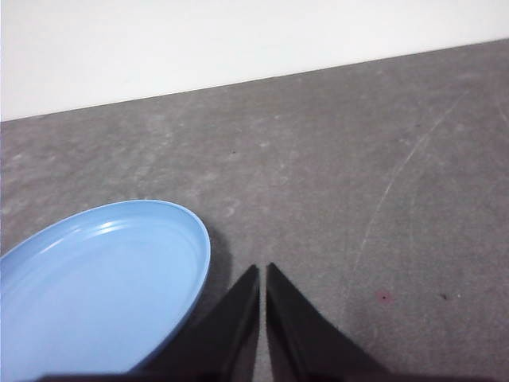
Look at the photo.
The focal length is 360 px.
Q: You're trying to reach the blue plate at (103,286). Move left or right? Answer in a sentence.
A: Relative to the gripper, the blue plate is on the left.
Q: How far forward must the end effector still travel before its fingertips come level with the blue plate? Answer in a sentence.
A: Projected onto the approach axis, the distance from the fingertips to the blue plate comes to 14 centimetres.
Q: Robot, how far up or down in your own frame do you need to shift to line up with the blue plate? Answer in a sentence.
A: Looking through the wrist camera, the vertical separation between the gripper's forward line and the blue plate is 11 centimetres down.
